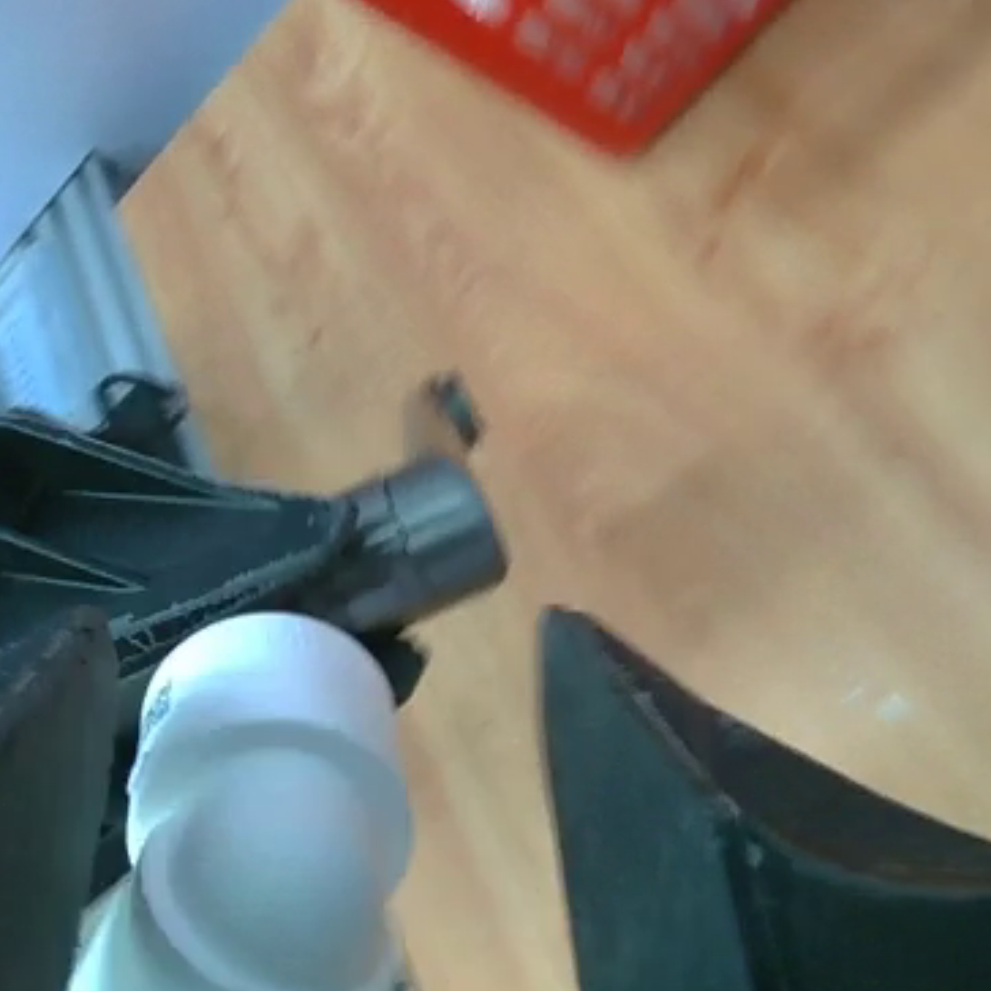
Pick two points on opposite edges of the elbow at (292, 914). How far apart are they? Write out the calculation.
True size: about 3.4 cm
Edges: (128, 873), (392, 939)
Apparent size = sqrt((392 - 128)^2 + (939 - 873)^2) = 272 px
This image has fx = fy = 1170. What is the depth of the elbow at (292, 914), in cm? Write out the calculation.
Depth = focal length * true size / apparent size = 1170 * 3.4 / 272 = 14.6 cm
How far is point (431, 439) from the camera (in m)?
0.52
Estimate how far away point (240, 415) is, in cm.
61.7
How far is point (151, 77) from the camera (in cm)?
75.4
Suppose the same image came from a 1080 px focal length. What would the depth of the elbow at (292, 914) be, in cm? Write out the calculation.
Depth = focal length * true size / apparent size = 1080 * 3.4 / 272 = 13.5 cm
